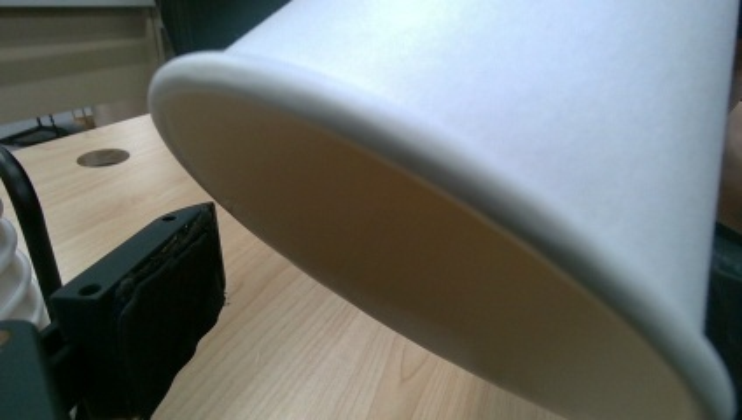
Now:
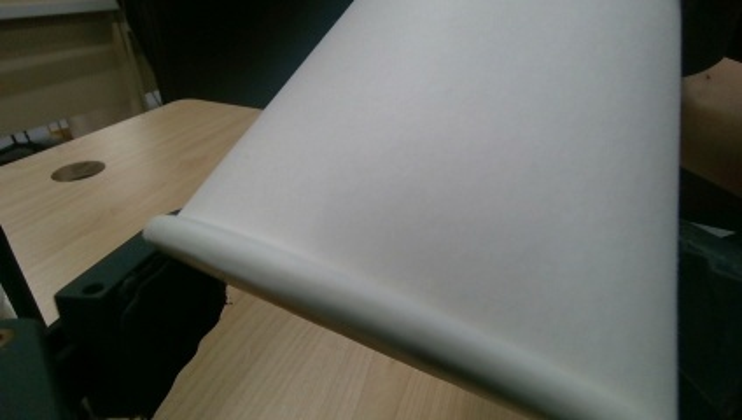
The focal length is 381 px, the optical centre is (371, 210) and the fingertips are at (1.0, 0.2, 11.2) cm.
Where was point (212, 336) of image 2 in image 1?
[218, 339]
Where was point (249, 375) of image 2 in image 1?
[256, 379]
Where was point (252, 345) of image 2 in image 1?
[261, 349]
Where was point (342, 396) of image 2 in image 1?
[350, 410]
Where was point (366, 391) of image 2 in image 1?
[375, 406]
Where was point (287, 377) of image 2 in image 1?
[296, 384]
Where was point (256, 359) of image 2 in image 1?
[264, 364]
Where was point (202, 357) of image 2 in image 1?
[207, 359]
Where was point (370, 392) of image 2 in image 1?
[379, 408]
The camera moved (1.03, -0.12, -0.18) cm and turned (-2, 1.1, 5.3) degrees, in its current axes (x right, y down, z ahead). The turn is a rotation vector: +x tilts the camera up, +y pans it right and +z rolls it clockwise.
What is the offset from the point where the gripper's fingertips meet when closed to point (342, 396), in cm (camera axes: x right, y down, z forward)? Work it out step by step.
Same point in image 1: (350, 410)
Lens distortion: small
With the camera's turn undone = (350, 410) rotated by (2, -1.1, -5.3) degrees = (361, 395)
Shift in x = 361 - 342 = 19 px
Pixels from centre = 361 - 371 = -10 px
Depth = (focal length × move right - pixels from centre × move ahead) / shift = (381 × 1.03 - (-10) × (-0.18)) / 19 = (392.43 - 1.8) / 19 = 390.63 / 19 = 20.6 cm
Right of the camera = (x - centre x) × depth / focal length = (342 - 371) × 20.6 / 381 = -1.6 cm
Down from the camera = (y - centre y) × depth / focal length = (396 - 210) × 20.6 / 381 = 10.1 cm
Offset = (right, down, depth) - fingertips = (-1.6, 10.1, 20.6) - (1.0, 0.2, 11.2) = (-2.6, 9.9, 9.4) cm
Between the fingers? no
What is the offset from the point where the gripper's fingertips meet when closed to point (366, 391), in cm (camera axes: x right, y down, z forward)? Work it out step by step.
Same point in image 1: (375, 406)
Lens distortion: small
With the camera's turn undone = (375, 406) rotated by (2, -1.1, -5.3) degrees = (385, 389)
Shift in x = 385 - 366 = 19 px
Pixels from centre = 385 - 371 = 14 px
Depth = (focal length × move right - pixels from centre × move ahead) / shift = (381 × 1.03 - 14 × (-0.18)) / 19 = (392.43 - (-2.52)) / 19 = 394.95 / 19 = 20.8 cm
Right of the camera = (x - centre x) × depth / focal length = (366 - 371) × 20.8 / 381 = -0.3 cm
Down from the camera = (y - centre y) × depth / focal length = (391 - 210) × 20.8 / 381 = 9.9 cm
Offset = (right, down, depth) - fingertips = (-0.3, 9.9, 20.8) - (1.0, 0.2, 11.2) = (-1.3, 9.7, 9.6) cm
Between the fingers? no
